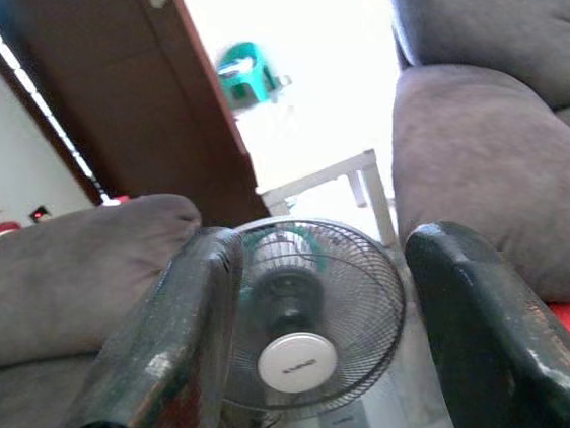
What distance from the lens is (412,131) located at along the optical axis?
2.092 ft

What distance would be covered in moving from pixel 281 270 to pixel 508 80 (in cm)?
60.2

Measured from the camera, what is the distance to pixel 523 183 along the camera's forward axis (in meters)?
0.443

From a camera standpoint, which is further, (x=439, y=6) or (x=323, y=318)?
(x=439, y=6)

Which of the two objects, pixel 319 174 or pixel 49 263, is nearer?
pixel 49 263

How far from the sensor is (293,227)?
0.551 metres

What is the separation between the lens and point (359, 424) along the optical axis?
0.796 m

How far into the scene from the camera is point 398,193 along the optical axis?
1.774 feet

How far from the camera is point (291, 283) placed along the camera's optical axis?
1.945ft

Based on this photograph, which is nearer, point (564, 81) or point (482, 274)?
point (482, 274)

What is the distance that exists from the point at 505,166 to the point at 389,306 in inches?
9.75

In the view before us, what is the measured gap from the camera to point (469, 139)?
0.536 m

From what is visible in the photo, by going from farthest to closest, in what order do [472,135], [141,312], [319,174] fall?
[319,174] → [472,135] → [141,312]

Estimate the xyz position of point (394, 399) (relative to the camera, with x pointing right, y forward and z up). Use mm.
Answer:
(226, 842, -385)

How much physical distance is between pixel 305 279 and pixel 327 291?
3.7 cm

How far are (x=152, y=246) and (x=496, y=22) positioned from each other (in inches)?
30.71

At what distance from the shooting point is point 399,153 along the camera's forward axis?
24.31 inches

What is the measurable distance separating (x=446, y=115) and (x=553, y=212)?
26.8 cm

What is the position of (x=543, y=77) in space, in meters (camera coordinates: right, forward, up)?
(0.523, 0.813, 0.277)

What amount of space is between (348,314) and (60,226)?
54.4 cm

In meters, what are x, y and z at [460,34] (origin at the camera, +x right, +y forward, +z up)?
(0.357, 0.822, 0.364)

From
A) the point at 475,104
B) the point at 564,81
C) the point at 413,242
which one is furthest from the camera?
the point at 564,81

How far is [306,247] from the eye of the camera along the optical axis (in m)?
0.579
